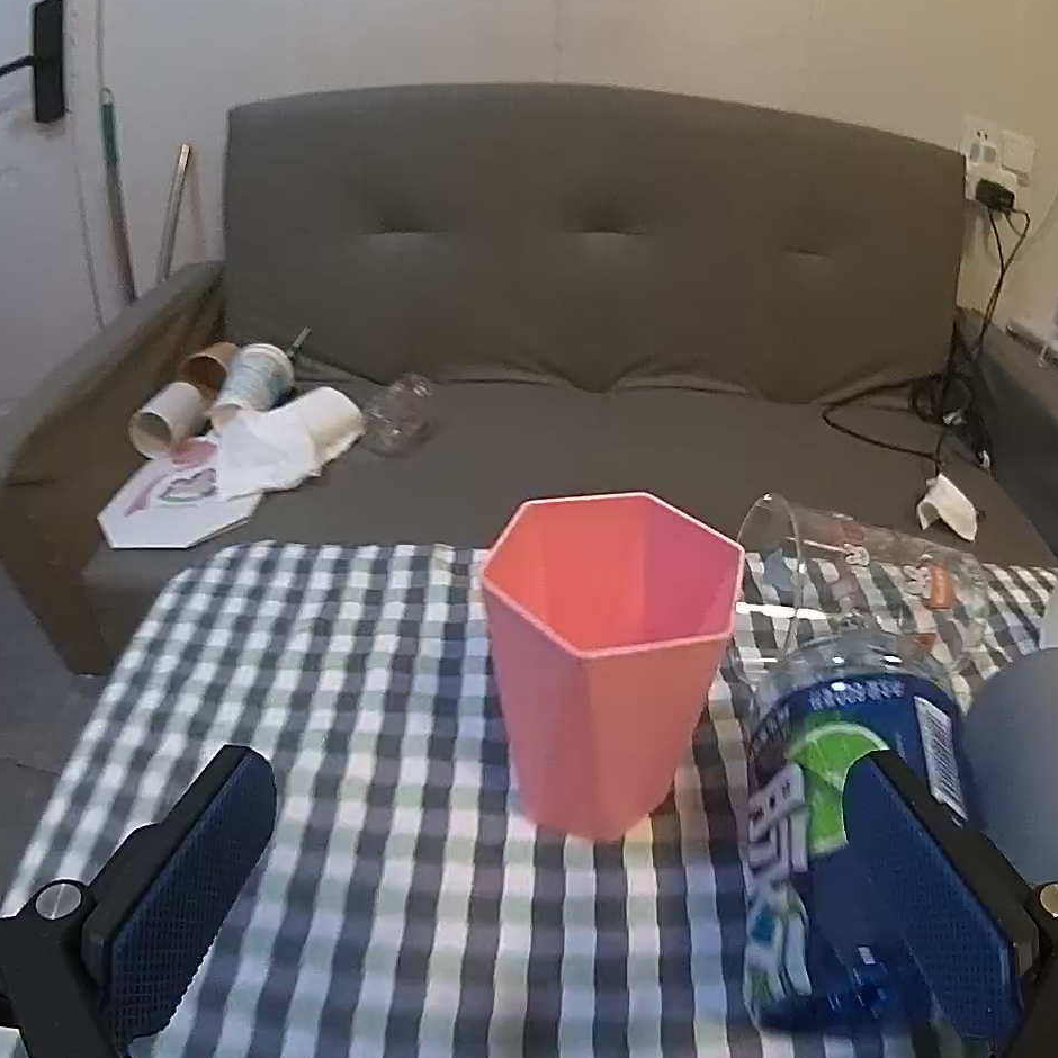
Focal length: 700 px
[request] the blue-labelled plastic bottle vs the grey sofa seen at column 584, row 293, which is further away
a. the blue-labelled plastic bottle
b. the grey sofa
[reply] b. the grey sofa
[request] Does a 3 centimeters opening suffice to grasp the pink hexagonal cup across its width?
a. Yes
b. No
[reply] b. No
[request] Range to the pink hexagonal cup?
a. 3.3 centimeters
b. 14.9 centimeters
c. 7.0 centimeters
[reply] b. 14.9 centimeters
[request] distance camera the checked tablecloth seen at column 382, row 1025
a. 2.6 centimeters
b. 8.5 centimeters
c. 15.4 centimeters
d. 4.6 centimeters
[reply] c. 15.4 centimeters
